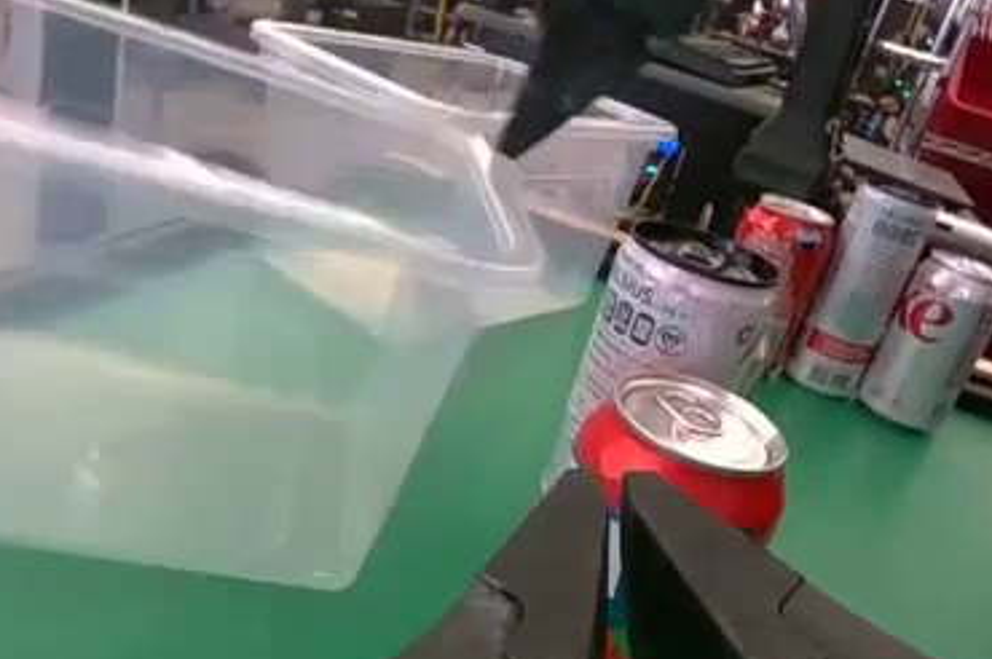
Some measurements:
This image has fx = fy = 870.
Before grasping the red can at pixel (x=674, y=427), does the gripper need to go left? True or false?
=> False.
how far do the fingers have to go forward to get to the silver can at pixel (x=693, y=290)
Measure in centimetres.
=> ~16.9 cm.
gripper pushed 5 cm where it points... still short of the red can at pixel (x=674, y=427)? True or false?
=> True.
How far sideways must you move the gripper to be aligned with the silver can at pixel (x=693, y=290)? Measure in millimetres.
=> Right: 39 mm.
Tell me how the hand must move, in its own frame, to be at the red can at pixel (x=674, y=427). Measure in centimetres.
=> Right: 2.8 cm, down: 4.7 cm, forward: 12.5 cm.
